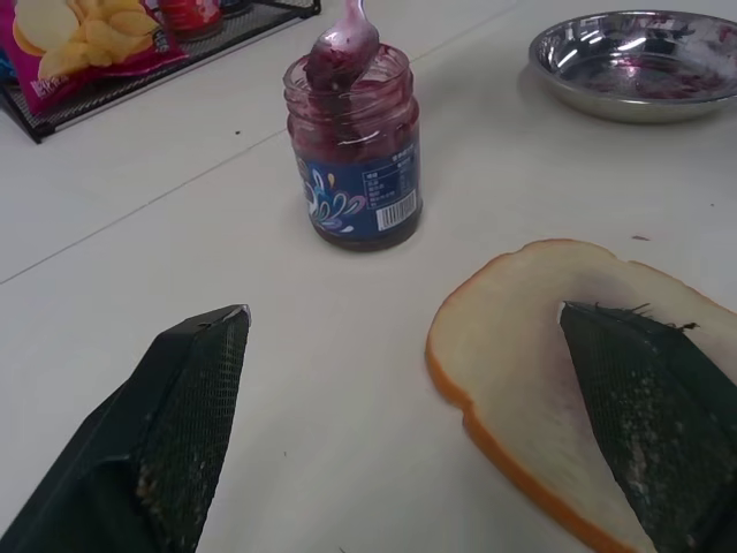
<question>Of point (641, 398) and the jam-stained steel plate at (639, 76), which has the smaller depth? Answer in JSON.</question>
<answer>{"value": "point (641, 398)"}</answer>
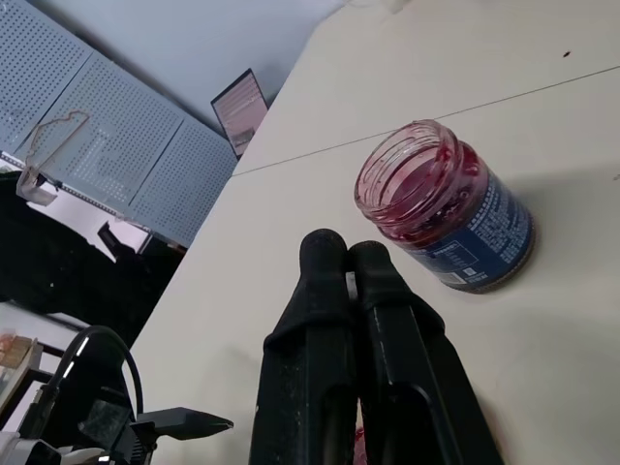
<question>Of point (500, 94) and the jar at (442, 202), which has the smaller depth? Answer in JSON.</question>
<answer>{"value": "jar at (442, 202)"}</answer>
